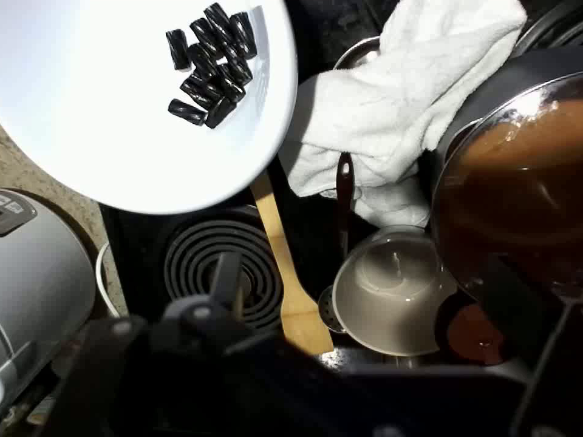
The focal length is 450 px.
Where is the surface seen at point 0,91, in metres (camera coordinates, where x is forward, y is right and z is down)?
(0.375, -0.249, -0.109)

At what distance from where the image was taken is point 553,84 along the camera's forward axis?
321mm

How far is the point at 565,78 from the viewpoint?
12.57 inches

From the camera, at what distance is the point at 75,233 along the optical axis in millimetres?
648

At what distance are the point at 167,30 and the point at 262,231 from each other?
0.250m

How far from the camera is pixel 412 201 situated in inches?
18.95

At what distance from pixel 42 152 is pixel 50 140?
1.4cm

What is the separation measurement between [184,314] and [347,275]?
1.407 feet

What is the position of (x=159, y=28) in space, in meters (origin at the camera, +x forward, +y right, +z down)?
(0.466, -0.140, -0.200)

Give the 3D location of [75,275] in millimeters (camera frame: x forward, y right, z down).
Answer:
(626, -308, 81)

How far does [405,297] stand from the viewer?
1.838ft

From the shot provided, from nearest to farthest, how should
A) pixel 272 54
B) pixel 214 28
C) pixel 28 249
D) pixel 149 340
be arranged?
1. pixel 149 340
2. pixel 272 54
3. pixel 214 28
4. pixel 28 249

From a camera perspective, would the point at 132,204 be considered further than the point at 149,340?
Yes

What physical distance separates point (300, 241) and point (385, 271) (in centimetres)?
11.1

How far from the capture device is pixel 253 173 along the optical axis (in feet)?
1.290

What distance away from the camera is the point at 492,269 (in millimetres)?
156

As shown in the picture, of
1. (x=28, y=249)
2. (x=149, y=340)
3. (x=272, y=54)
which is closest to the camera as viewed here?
(x=149, y=340)

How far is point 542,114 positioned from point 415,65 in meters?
0.117

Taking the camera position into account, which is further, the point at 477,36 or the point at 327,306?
the point at 327,306

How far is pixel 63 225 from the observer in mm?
628

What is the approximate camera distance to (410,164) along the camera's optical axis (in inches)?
16.73

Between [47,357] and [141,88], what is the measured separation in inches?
15.23

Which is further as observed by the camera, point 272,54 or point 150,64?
point 150,64
